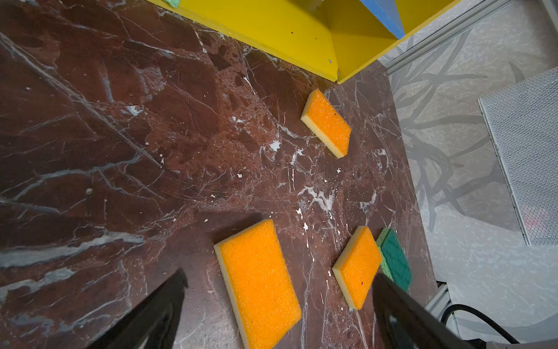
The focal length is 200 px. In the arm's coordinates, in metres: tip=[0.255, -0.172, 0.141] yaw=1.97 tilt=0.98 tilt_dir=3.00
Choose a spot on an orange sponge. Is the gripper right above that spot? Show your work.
Orange sponge: pixel (258, 284)
Going straight down, the gripper lands at: (192, 266)
Offset right in the image ≈ 0.067 m
Offset up in the image ≈ -0.019 m
Image right, in the arm's axes = (cos(yaw), sin(yaw)) = (cos(1.97), sin(1.97)) = (-0.389, 0.921)
Image up, in the arm's axes = (-sin(yaw), cos(yaw)) = (-0.921, -0.389)
Move = offset right × image right + offset up × image up = 0.067 × (-0.389, 0.921) + (-0.019) × (-0.921, -0.389) = (-0.009, 0.069) m
Goal = tip + move = (0.255, -0.172) + (-0.009, 0.069) = (0.246, -0.103) m
Length of the move = √((-0.009)² + 0.069²) = 0.070 m
Lined up (within 0.02 m)? 0.070 ≥ 0.02, so no
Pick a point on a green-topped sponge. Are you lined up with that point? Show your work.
Green-topped sponge: pixel (394, 264)
Going straight down, the gripper lands at: (192, 266)
Offset right in the image ≈ 0.393 m
Offset up in the image ≈ -0.019 m
Image right, in the arm's axes = (cos(yaw), sin(yaw)) = (cos(1.97), sin(1.97)) = (-0.389, 0.921)
Image up, in the arm's axes = (-sin(yaw), cos(yaw)) = (-0.921, -0.389)
Move = offset right × image right + offset up × image up = 0.393 × (-0.389, 0.921) + (-0.019) × (-0.921, -0.389) = (-0.135, 0.369) m
Goal = tip + move = (0.255, -0.172) + (-0.135, 0.369) = (0.120, 0.197) m
Length of the move = √((-0.135)² + 0.369²) = 0.393 m
Lined up (within 0.02 m)? 0.393 ≥ 0.02, so no
